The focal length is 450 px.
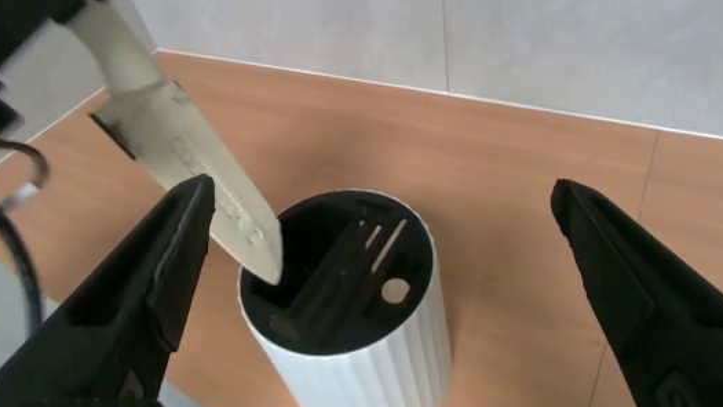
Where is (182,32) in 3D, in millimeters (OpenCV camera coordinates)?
(-423, -402, 1047)

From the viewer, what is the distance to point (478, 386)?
460 millimetres

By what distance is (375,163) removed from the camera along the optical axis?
73.1cm

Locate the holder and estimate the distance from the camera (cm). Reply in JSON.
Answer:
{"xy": [355, 341], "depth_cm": 30.0}

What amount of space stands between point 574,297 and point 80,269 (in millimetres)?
698

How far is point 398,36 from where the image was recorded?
0.745 m

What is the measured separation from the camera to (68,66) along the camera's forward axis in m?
0.954

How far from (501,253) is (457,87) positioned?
32.4 cm

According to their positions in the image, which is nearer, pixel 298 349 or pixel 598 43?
pixel 298 349

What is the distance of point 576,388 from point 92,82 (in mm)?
1085

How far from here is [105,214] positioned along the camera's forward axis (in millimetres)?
770

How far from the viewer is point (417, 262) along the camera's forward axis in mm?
330

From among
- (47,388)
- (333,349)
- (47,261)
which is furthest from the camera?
(47,261)

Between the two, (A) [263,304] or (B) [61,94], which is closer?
(A) [263,304]

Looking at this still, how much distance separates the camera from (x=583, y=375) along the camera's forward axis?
44.6 centimetres

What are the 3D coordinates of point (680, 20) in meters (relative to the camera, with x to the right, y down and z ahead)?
(0.373, -0.214, 0.529)

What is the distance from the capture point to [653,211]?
572 mm

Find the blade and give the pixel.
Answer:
(190, 148)

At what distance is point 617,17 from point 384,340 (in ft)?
1.687
